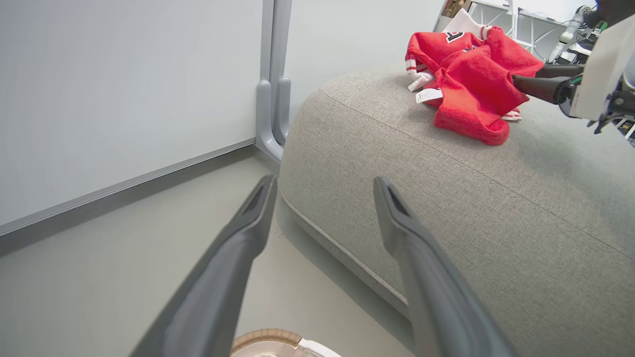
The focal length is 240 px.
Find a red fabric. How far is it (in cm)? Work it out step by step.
Pixel: (473, 63)
Opposite edges: (405, 55), (528, 98)
Size in pixels = √((528 - 405)² + (98 - 55)²) = 130 px
Real size ≈ 15.7 cm
Distance = focal length · real size / size in pixels = 240 · 15.7 / 130 = 29.0 cm
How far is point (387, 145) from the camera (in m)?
0.306
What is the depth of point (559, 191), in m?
0.241
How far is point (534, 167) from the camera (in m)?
0.259
